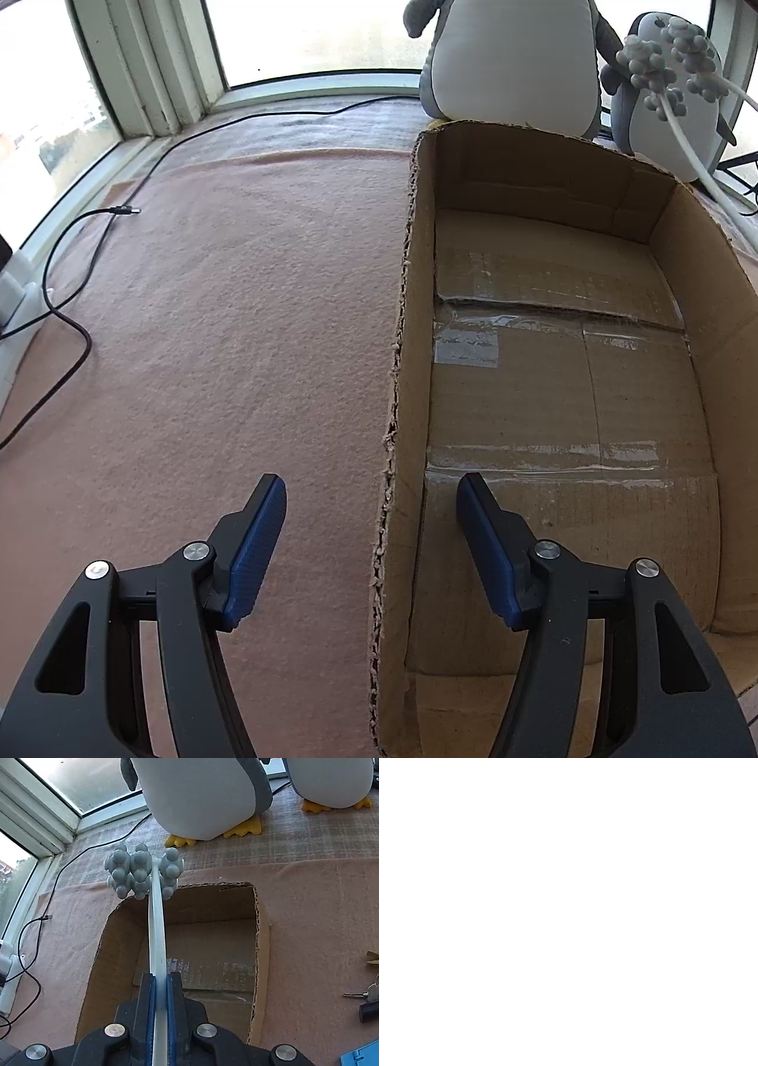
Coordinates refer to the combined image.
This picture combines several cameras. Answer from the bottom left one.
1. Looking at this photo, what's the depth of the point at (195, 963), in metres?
0.27m
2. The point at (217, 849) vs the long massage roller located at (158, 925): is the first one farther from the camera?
Yes
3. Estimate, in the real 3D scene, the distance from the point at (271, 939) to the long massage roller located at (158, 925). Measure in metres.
0.15m
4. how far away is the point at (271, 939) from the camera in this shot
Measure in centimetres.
25cm
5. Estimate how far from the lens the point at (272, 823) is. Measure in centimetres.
32cm
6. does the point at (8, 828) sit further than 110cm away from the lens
No
